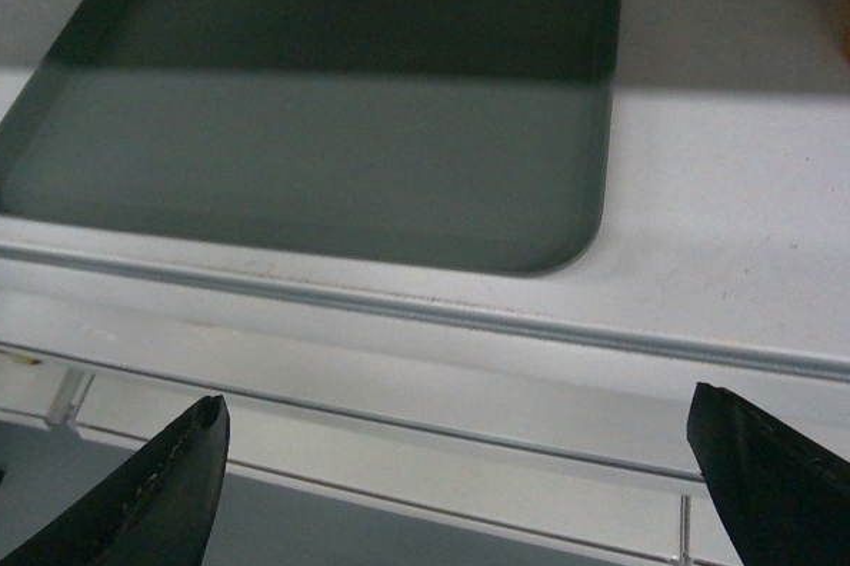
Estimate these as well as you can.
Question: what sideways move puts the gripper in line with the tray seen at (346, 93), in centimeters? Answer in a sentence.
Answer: The sideways correction needed to align the end effector with the tray seen at (346, 93) is 4.6 centimeters left.

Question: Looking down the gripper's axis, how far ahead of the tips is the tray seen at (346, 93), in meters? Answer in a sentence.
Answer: Measured along the approach axis, the fingertips are short of the tray seen at (346, 93) by 0.257 meters.

